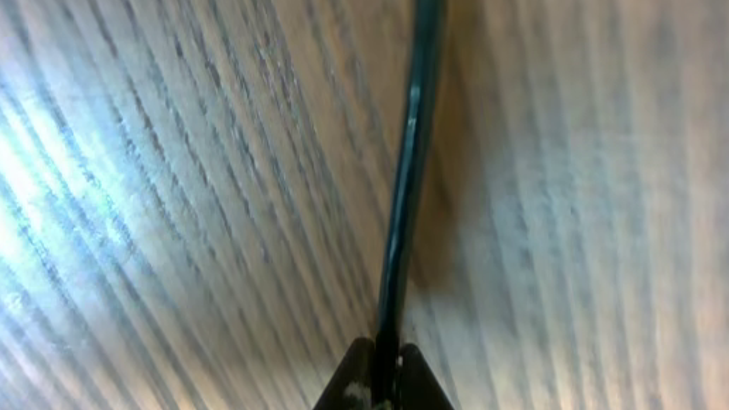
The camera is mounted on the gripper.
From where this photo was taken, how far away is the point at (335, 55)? About 7.8 cm
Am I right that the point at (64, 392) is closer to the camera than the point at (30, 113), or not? No
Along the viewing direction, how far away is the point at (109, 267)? About 9.6 cm
